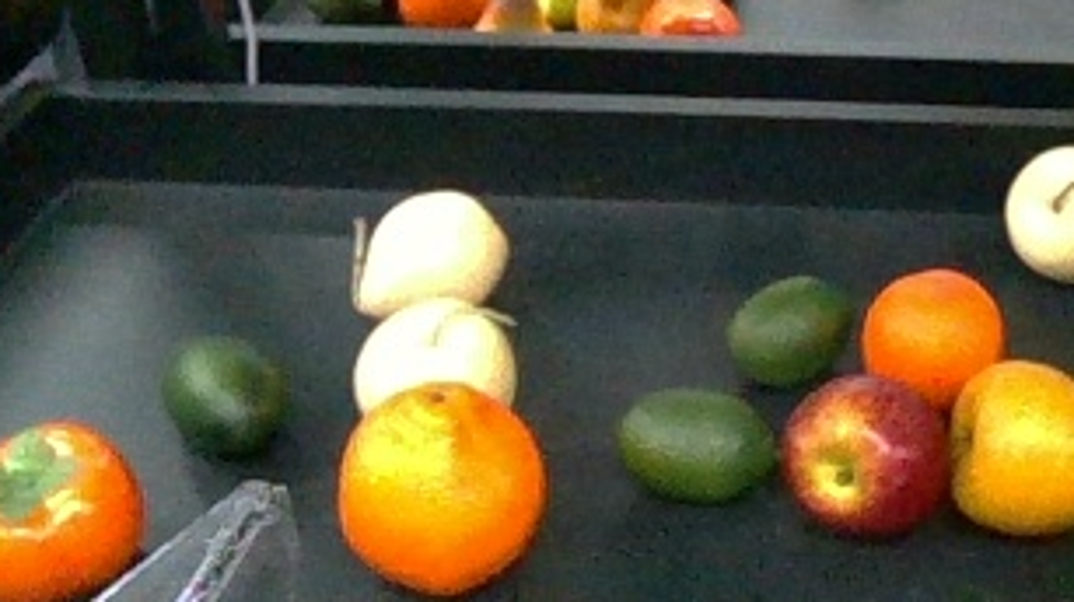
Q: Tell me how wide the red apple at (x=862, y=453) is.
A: 8.0 centimetres
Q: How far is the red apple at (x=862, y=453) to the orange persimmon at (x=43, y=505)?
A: 37.8 centimetres
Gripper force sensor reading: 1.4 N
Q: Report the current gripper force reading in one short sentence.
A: The gripper force sensor reads 1.4 N.
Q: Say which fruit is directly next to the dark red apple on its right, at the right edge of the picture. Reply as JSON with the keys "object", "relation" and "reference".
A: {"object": "yellow-orange fruit", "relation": "next to", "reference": "dark red apple"}
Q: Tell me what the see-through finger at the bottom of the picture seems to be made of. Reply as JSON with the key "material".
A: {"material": "clear plastic"}
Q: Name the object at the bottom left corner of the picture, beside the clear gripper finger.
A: an orange persimmon
